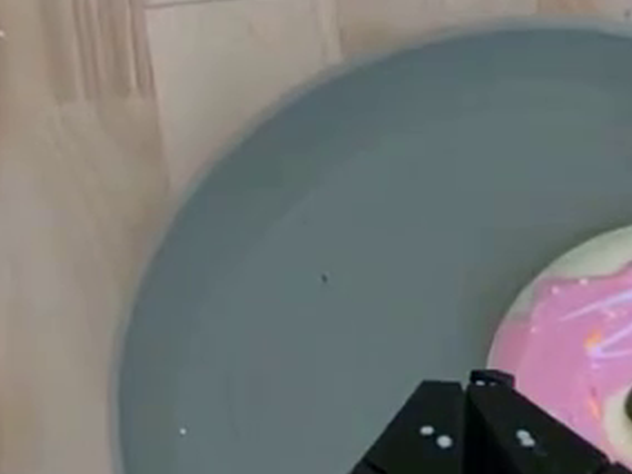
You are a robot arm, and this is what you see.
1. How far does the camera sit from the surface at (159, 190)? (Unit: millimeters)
roughly 192 millimeters
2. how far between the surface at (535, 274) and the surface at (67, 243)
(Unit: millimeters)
roughly 123 millimeters
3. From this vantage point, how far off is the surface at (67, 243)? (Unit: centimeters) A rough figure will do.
roughly 20 centimeters
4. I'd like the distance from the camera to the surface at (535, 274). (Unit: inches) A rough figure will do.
roughly 7 inches
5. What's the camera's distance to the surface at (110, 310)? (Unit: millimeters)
roughly 201 millimeters
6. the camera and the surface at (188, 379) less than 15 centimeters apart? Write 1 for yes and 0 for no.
0
